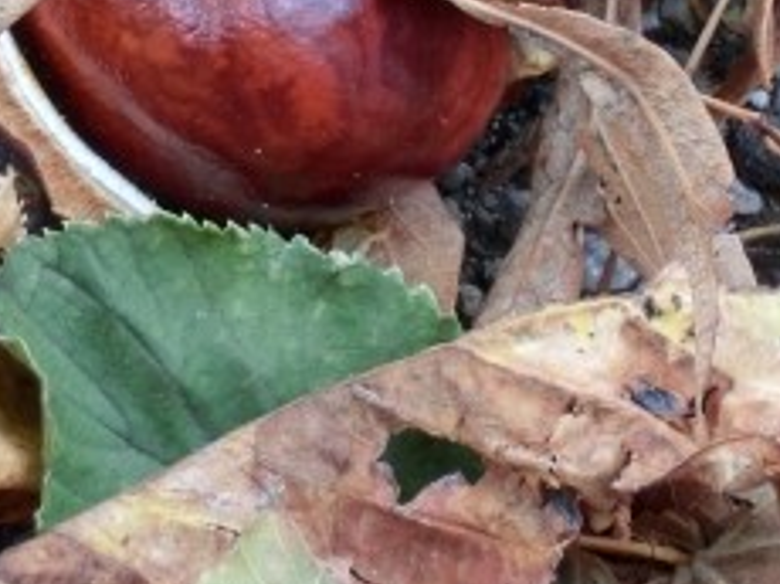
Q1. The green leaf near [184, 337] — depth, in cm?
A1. It's 23.5 centimeters away.

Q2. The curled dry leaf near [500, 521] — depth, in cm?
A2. It's 23.1 centimeters away.

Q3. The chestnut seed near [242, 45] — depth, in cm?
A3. It's 23.1 centimeters away.

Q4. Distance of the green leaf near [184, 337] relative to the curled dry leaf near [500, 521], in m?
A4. Around 0.023 meters.

